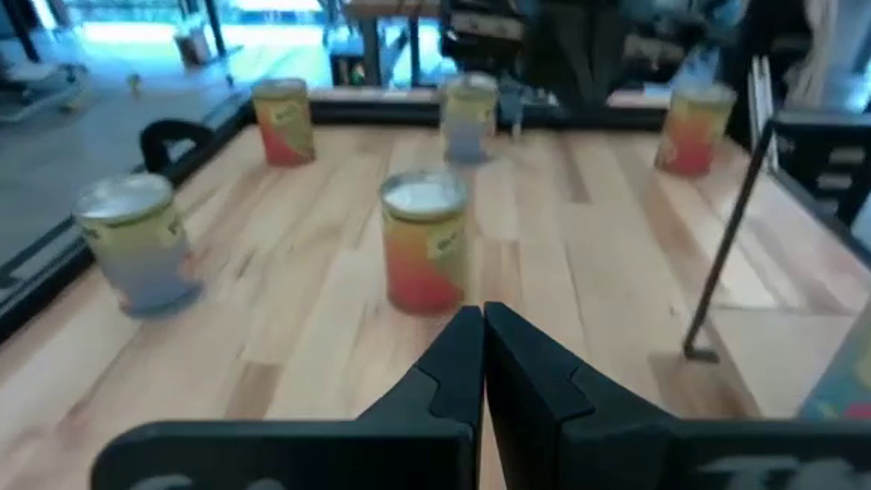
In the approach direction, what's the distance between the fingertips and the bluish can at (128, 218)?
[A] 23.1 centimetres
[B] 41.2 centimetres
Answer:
[A]
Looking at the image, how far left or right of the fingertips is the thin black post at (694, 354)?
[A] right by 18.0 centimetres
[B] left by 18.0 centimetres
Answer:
[A]
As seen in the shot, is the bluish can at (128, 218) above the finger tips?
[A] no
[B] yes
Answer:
[B]
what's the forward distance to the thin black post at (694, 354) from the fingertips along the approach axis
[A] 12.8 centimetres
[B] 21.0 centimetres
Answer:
[B]
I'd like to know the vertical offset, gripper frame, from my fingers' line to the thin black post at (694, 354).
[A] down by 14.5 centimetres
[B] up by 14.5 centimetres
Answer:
[A]
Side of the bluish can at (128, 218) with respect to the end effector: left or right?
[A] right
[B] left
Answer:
[B]
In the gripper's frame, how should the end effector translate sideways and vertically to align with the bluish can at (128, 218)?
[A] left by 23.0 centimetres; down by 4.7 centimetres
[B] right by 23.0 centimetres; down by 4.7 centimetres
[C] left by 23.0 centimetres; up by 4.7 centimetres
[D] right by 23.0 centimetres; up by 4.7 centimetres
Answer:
[A]
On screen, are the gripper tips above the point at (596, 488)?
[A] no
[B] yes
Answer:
[B]
